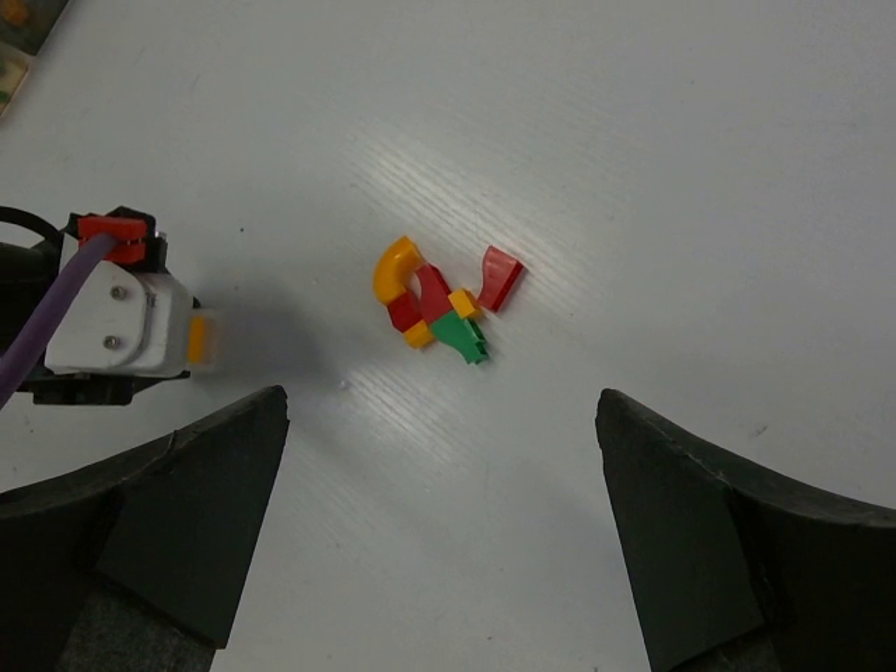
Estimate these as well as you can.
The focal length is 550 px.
depth to the green lego ... 0.309 metres.
